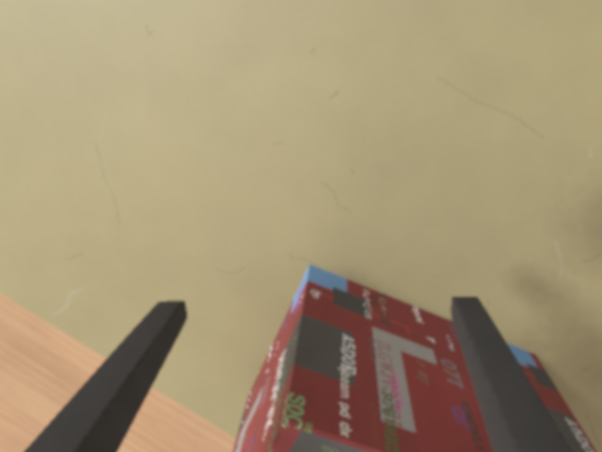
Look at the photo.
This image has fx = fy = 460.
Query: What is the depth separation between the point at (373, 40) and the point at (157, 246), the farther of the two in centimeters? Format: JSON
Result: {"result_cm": 3.7}
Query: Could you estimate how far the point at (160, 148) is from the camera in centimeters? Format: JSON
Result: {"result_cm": 18.1}
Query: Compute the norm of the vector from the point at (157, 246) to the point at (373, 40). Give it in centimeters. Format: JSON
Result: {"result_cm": 11.7}
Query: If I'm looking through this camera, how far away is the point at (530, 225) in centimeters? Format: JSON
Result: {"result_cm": 17.8}
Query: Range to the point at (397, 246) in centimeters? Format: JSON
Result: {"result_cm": 18.7}
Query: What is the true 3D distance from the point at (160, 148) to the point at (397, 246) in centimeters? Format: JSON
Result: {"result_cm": 10.0}
